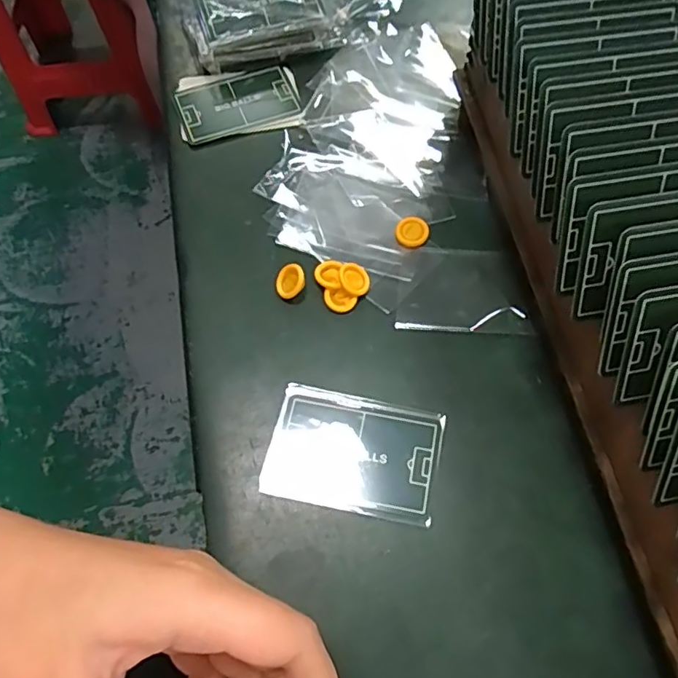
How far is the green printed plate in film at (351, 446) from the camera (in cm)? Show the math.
Endpoints: (271, 436), (435, 470)
Actual span ≈ 8.9 cm
Span in the image = sqrt((435 - 271)^2 + (470 - 436)^2) = 167 px
Focal length ≈ 540 px
Depth = focal length * actual span / span in the image = 540 * 8.9 / 167 = 28.8 cm
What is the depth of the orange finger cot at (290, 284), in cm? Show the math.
Endpoints: (289, 263), (289, 301)
Actual span ≈ 2.3 cm
Span in the image = 301 - 263 = 38 px
Depth = focal length * actual span / span in the image = 540 * 2.3 / 38 = 32.7 cm
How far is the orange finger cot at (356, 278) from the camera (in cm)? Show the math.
Endpoints: (354, 263), (354, 297)
Actual span ≈ 2.0 cm
Span in the image = 297 - 263 = 34 px
Depth = focal length * actual span / span in the image = 540 * 2.0 / 34 = 31.8 cm
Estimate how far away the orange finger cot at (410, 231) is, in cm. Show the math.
Endpoints: (394, 233), (429, 233)
Actual span ≈ 2.2 cm
Span in the image = 429 - 394 = 35 px
Depth = focal length * actual span / span in the image = 540 * 2.2 / 35 = 33.9 cm
